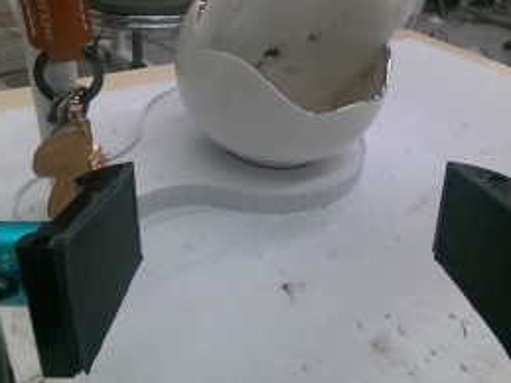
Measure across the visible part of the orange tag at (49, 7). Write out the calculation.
True size ≈ 2.3 cm
Endpoints: (25, 12), (85, 1)
Apparent size = sqrt((85 - 25)^2 + (12 - 1)^2) = 61 px
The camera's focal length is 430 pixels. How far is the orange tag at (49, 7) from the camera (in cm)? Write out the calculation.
Distance = focal length * true size / apparent size = 430 * 2.3 / 61 = 16.2 cm
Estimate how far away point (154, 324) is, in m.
0.19
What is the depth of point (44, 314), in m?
0.07
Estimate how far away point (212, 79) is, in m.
0.24
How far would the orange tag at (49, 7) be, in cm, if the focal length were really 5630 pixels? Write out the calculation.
Distance = focal length * true size / apparent size = 5630 * 2.3 / 61 = 212.3 cm
